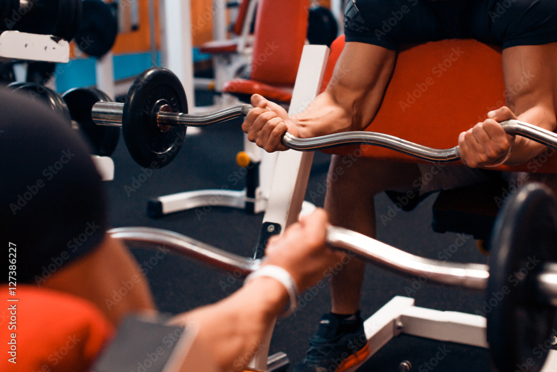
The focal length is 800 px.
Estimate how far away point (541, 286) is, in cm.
115.5
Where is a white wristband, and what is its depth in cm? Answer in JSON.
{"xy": [283, 280], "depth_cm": 105.8}
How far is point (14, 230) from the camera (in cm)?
98.6
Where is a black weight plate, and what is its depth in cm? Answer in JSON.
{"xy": [145, 117], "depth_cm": 167.2}
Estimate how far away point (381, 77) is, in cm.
188.8
